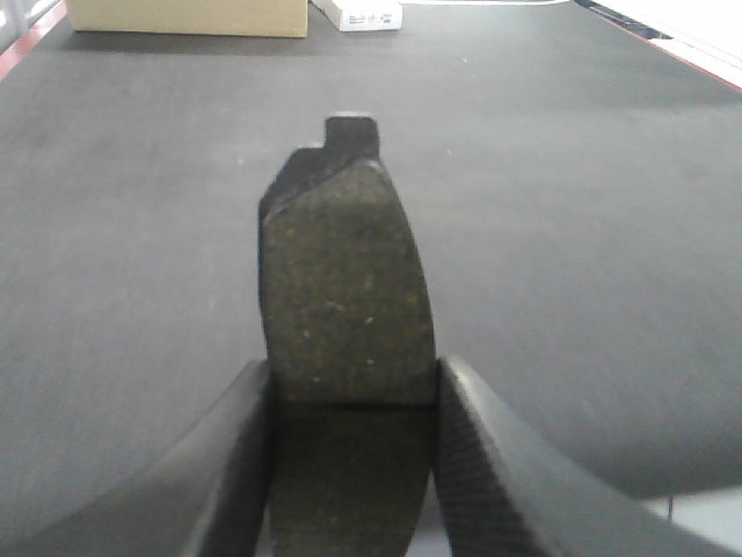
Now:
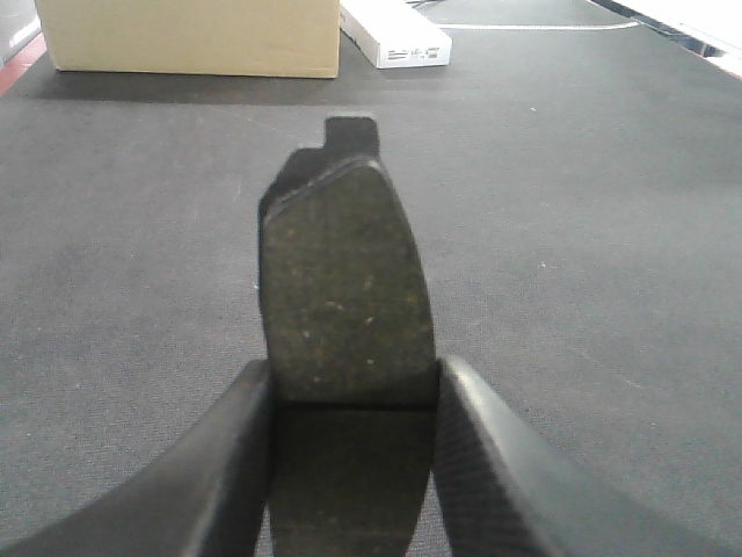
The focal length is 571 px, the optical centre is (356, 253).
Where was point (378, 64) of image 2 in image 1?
[341, 27]
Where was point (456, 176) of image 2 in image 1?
[394, 102]
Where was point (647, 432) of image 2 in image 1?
[497, 232]
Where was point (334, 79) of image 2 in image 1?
[304, 38]
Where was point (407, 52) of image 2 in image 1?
[365, 18]
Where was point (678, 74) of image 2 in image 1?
[591, 36]
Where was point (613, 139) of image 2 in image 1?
[524, 79]
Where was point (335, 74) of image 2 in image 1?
[305, 34]
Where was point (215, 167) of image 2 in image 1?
[206, 95]
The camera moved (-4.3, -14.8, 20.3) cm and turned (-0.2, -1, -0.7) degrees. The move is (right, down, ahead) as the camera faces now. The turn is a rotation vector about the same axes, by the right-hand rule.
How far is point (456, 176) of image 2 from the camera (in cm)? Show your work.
Match in image 1: (394, 102)
Lens distortion: small
Without the rotation = (394, 102) rotated by (0.2, 1, 0.7) degrees = (406, 100)
Parallax in y = 100 - 176 = -76 px
Pixels from centre = 100 - 253 = -153 px
Depth = (focal length · move down - pixels from centre · move ahead) / parallax = (571 · (-14.8) - (-153) · 20.3) / (-76) = (-8450.8 - (-3105.9)) / (-76) = -5344.9 / (-76) = 70.3 cm
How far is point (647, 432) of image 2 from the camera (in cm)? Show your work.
Match in image 1: (497, 232)
Lens distortion: small
Without the rotation = (497, 232) rotated by (0.2, 1, 0.7) degrees = (508, 232)
Parallax in y = 232 - 432 = -200 px
Pixels from centre = 232 - 253 = -21 px
Depth = (focal length · move down - pixels from centre · move ahead) / parallax = (571 · (-14.8) - (-21) · 20.3) / (-200) = (-8450.8 - (-426.3)) / (-200) = -8024.5 / (-200) = 40.1 cm
